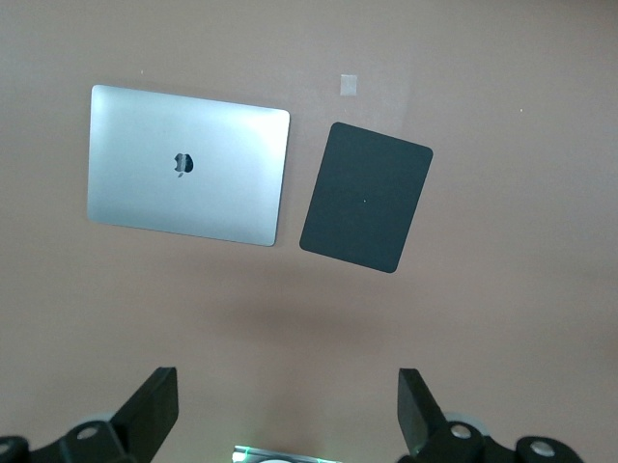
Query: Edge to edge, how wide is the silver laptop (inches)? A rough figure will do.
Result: 8 inches
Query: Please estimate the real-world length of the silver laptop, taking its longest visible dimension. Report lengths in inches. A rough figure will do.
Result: 12 inches
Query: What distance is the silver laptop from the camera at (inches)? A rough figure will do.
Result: 23 inches
